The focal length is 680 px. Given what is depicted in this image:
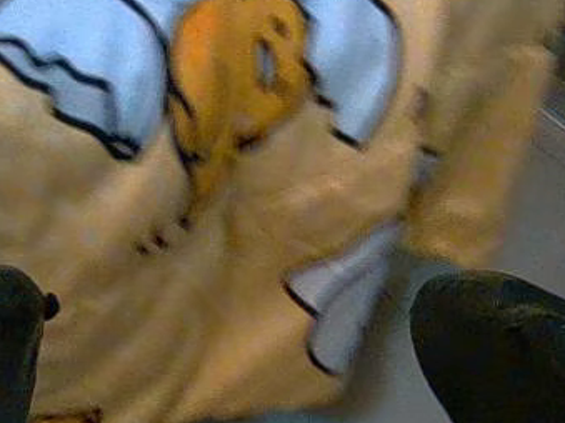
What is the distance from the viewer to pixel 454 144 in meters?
0.639

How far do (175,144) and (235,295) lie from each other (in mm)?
159

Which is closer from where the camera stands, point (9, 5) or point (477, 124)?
point (9, 5)

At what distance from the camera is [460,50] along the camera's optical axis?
1.781 ft

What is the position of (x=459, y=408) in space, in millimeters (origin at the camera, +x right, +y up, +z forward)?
(24, -27, 97)

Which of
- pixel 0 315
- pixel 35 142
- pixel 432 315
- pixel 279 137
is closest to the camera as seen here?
pixel 0 315

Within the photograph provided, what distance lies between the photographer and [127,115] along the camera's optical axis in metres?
0.373

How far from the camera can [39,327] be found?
101mm

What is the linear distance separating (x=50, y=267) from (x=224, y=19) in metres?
0.180

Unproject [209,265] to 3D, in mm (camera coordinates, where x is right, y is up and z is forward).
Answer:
(-51, -38, 466)

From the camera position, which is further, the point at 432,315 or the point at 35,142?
the point at 35,142

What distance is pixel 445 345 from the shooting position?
9.9 centimetres

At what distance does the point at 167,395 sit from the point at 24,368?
46.5 centimetres

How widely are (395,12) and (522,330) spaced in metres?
0.425

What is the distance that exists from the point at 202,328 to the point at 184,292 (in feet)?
0.187

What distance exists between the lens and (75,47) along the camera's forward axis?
36.0cm

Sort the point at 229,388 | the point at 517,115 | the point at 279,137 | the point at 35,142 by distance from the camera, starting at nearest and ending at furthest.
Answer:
the point at 35,142 → the point at 279,137 → the point at 229,388 → the point at 517,115

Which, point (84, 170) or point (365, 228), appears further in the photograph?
point (365, 228)

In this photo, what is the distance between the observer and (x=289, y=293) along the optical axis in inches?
20.27

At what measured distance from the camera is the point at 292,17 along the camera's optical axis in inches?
17.30

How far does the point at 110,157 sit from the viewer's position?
1.216 feet

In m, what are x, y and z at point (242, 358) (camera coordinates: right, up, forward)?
(-0.033, -0.117, 0.536)

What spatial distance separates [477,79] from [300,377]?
11.14 inches
